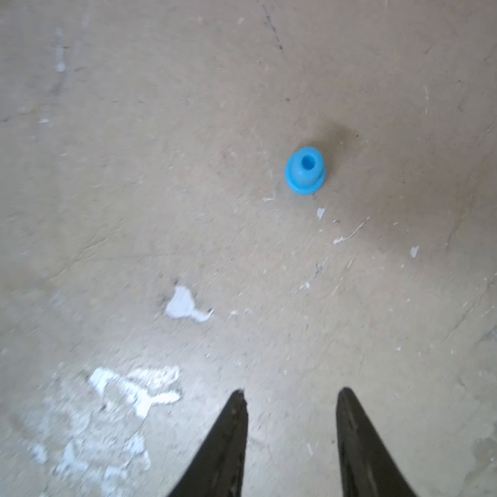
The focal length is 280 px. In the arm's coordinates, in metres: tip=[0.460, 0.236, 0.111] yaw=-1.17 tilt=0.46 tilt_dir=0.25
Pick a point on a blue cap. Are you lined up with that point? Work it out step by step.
Blue cap: at (307, 165)
Going straight down, the gripper lands at: (280, 320)
Gap right in the picture ≈ 0.013 m
Gap up in the picture ≈ 0.091 m
Picture right, in the arm's axes = (cos(yaw), sin(yaw)) = (cos(-1.17), sin(-1.17)) = (0.390, -0.921)
Picture up, in the arm's axes = (-sin(yaw), cos(yaw)) = (0.921, 0.390)
Move = gap right * picture right + gap up * picture up = 0.013 * (0.390, -0.921) + 0.091 * (0.921, 0.390) = (0.089, 0.024) m
Goal = tip + move = (0.460, 0.236) + (0.089, 0.024) = (0.549, 0.260) m
Distance to move = sqrt(0.089^2 + 0.024^2) = 0.092 m
Lined up (within 0.02 m)? 0.092 >= 0.02, so no
